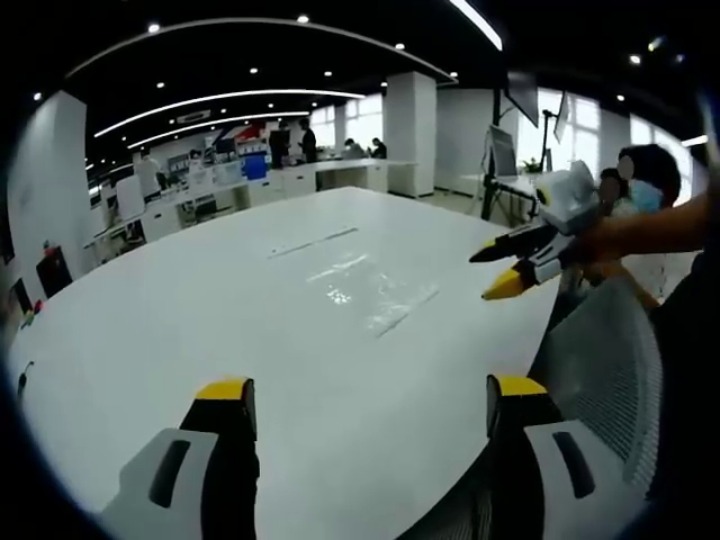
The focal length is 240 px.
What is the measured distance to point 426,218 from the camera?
2.740ft

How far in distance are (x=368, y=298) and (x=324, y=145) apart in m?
7.080

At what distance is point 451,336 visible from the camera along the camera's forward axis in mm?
337

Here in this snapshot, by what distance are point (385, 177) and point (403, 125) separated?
5.721ft

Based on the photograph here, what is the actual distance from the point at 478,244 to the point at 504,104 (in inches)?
187.52

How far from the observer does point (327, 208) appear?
962mm

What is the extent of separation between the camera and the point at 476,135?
4.091 meters

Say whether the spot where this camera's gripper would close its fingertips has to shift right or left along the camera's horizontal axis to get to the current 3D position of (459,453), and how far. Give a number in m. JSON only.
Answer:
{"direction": "right", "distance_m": 0.099}

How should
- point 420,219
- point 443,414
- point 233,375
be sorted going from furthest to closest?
point 420,219 → point 233,375 → point 443,414

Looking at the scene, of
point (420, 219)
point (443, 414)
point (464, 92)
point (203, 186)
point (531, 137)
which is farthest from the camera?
point (464, 92)

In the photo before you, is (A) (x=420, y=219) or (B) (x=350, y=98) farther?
(B) (x=350, y=98)

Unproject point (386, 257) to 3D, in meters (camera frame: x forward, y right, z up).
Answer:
(0.566, 0.047, 0.033)

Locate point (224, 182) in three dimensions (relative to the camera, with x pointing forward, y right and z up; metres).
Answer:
(2.134, -1.543, 0.955)

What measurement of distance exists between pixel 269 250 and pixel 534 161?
159.14 inches

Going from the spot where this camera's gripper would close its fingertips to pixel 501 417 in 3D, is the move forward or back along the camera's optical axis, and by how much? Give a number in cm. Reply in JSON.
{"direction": "back", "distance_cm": 6.0}

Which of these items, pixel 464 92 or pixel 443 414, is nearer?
pixel 443 414

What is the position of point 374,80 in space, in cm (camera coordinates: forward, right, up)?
(434.3, 17.5, 451.7)

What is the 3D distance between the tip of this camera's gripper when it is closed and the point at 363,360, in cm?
19.3

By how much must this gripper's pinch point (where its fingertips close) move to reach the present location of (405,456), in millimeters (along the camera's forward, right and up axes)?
(62, 42, -137)

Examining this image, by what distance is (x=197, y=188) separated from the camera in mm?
1802

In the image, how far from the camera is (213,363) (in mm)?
278

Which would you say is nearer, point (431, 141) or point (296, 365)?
point (296, 365)

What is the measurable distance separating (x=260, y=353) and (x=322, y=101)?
774.1 cm

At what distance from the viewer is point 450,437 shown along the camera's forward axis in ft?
0.658

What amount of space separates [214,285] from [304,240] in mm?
290

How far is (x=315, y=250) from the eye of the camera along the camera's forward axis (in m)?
0.603

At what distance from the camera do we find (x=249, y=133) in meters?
5.415
